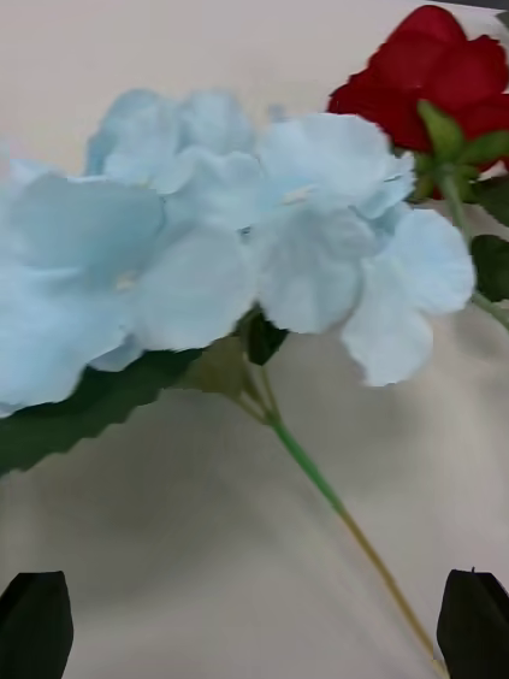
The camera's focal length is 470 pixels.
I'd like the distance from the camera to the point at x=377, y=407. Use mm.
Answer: 212
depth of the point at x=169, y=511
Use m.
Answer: 0.18
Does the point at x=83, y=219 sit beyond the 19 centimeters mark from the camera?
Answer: no
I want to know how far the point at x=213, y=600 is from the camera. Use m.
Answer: 0.17
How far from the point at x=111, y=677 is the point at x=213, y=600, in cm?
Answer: 4
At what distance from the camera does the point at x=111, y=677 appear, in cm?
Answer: 15
